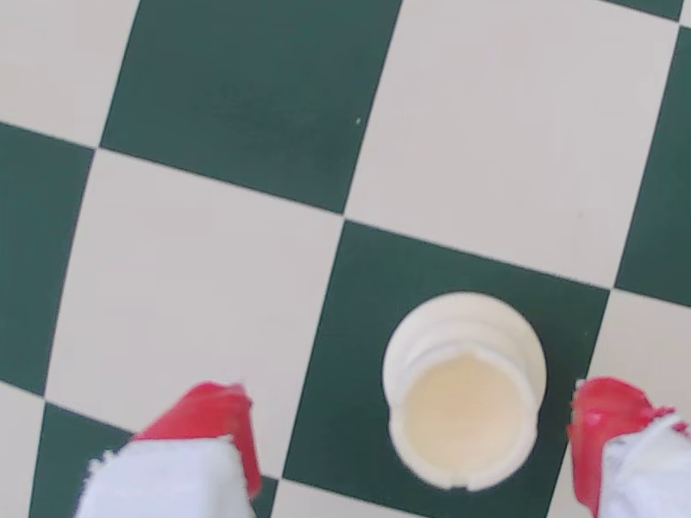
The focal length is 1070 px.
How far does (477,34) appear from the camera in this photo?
13.9 cm

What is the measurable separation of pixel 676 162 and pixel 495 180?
0.025 metres

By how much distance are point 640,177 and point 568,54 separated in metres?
0.019

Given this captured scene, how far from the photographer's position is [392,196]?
5.64 inches

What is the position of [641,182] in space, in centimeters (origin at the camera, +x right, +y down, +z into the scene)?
(4.0, -1.0, 13.9)

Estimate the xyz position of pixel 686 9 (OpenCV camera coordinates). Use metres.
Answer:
(0.046, -0.034, 0.136)

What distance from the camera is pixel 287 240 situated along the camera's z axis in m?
0.145

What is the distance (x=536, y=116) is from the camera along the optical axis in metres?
0.140

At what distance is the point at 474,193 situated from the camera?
14.2 centimetres

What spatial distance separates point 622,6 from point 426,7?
26mm

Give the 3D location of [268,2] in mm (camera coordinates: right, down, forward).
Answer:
(-11, -35, 141)

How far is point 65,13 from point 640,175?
8.4cm

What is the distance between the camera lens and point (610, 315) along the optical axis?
14.2cm

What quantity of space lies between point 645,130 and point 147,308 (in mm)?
73

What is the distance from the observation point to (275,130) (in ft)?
0.471

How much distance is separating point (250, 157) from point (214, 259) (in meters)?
0.015

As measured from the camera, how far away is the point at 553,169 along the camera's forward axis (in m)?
0.140

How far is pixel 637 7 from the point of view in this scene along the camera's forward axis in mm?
137
